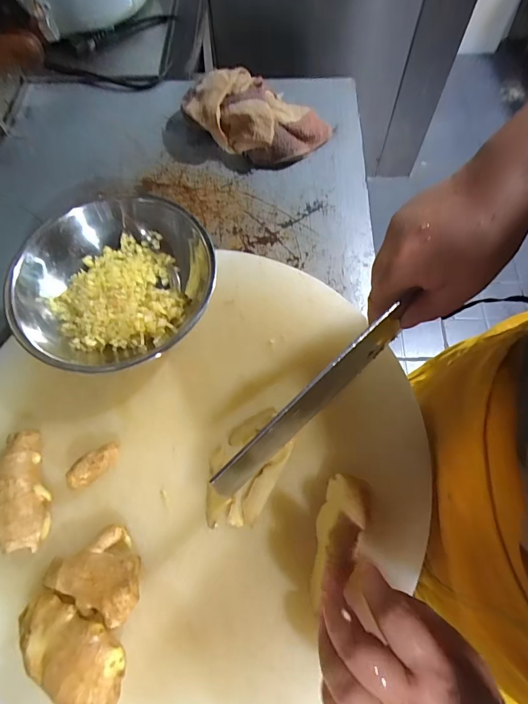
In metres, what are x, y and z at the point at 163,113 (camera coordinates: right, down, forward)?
(-0.150, -0.357, 0.566)

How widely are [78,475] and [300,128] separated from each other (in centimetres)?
50.2

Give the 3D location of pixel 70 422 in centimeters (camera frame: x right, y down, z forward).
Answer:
(-17.8, 6.5, 34.6)

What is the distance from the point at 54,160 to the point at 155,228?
0.932 feet

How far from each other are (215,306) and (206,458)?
150 millimetres

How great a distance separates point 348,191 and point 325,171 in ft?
0.150

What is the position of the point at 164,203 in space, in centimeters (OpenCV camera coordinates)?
(-10.2, -15.3, 38.8)

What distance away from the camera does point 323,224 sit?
19.24 inches

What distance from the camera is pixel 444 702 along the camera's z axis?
0.208m

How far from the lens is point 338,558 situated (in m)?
0.278

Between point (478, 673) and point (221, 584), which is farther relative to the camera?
point (221, 584)

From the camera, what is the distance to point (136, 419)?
1.126ft

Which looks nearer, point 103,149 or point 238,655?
point 238,655

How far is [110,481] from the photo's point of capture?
325 millimetres

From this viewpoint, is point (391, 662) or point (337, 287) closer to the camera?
point (391, 662)

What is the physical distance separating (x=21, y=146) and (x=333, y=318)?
1.768 ft

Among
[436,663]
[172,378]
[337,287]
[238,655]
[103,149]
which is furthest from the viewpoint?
[103,149]

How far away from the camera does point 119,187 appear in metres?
0.525

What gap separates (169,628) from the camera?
0.924 feet

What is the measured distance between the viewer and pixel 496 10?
1704 mm

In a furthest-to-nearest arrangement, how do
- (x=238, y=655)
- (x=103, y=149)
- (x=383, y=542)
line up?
1. (x=103, y=149)
2. (x=383, y=542)
3. (x=238, y=655)

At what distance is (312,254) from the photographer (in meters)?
0.469

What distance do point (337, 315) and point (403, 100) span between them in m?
1.294
